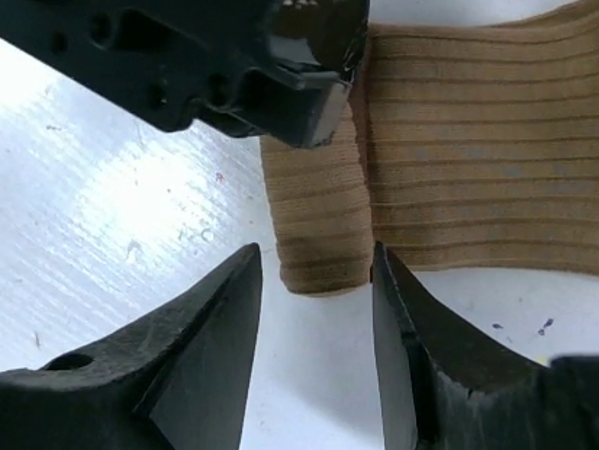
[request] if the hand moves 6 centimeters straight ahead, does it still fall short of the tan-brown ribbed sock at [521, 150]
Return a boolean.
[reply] false
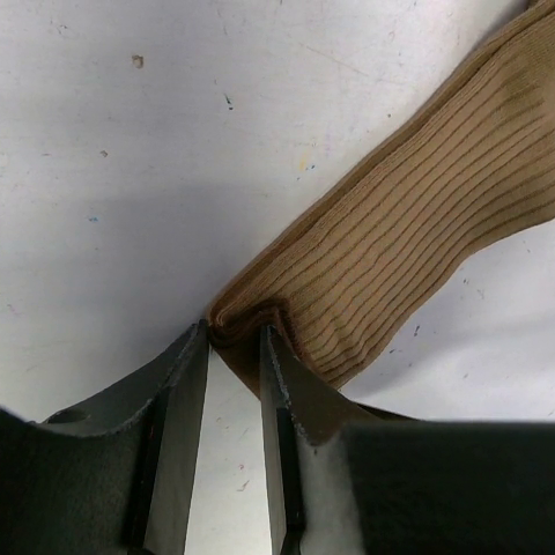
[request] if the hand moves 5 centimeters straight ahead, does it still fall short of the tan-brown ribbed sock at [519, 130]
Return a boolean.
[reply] true
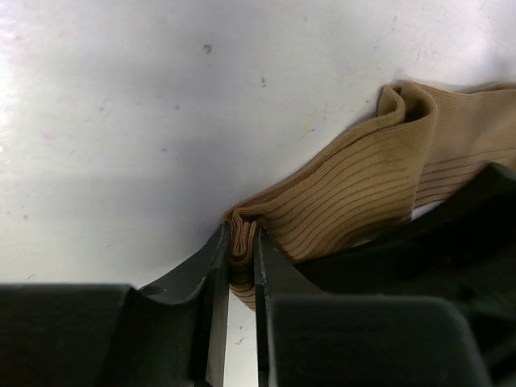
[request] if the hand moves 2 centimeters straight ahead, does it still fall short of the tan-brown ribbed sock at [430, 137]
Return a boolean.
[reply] true
